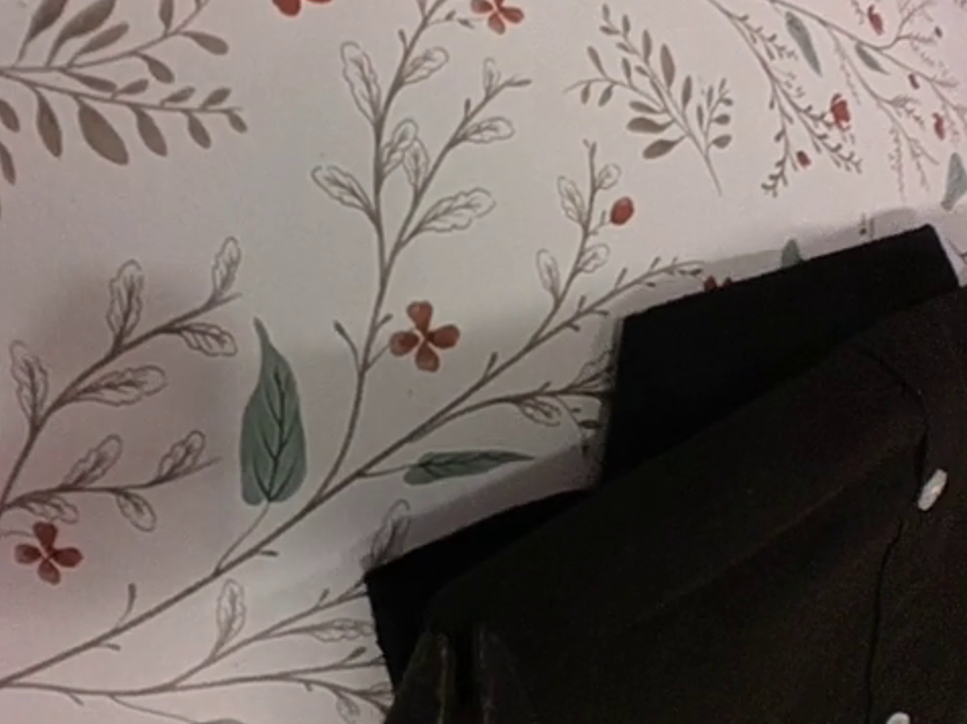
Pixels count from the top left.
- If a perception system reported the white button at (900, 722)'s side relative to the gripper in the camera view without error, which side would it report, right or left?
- Right
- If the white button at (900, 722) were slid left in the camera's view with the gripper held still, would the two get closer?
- Yes
